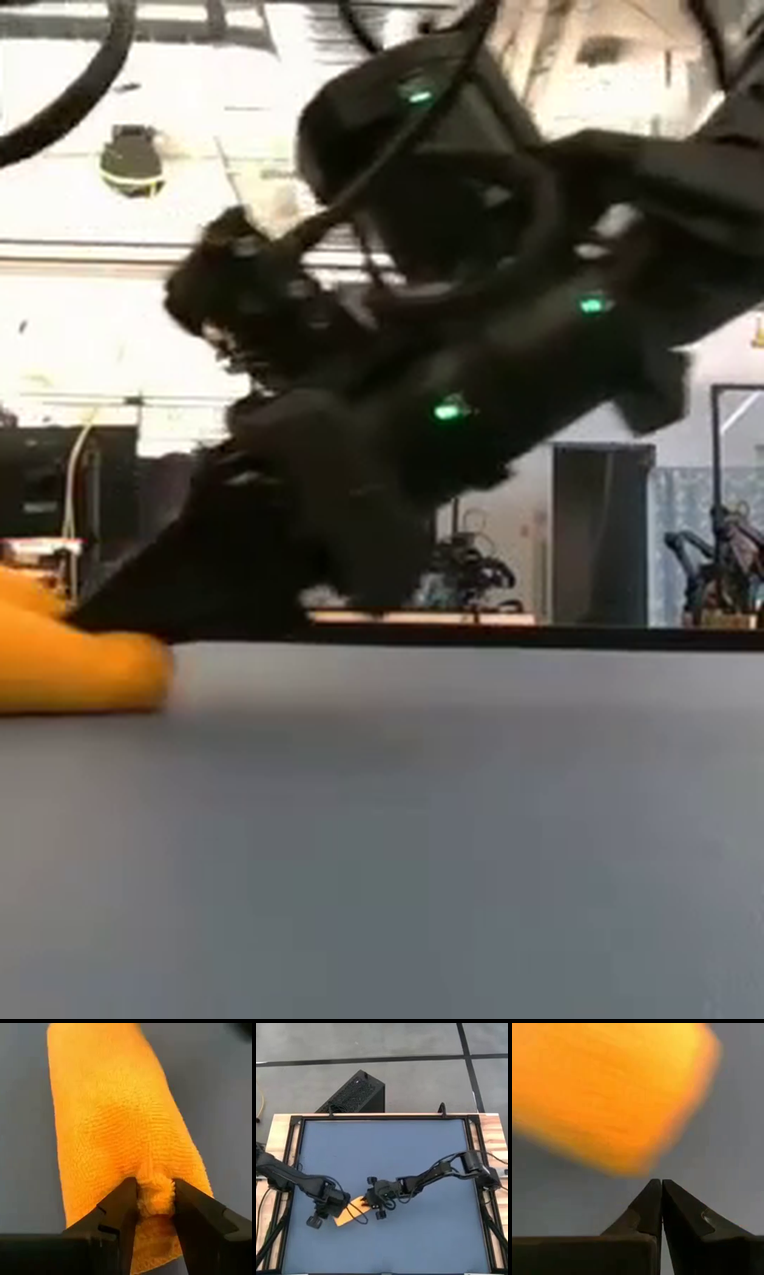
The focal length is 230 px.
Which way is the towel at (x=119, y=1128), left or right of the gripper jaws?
left

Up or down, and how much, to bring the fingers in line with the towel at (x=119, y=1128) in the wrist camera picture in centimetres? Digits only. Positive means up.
2.5

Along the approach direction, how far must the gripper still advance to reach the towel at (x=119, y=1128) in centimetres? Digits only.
1.9

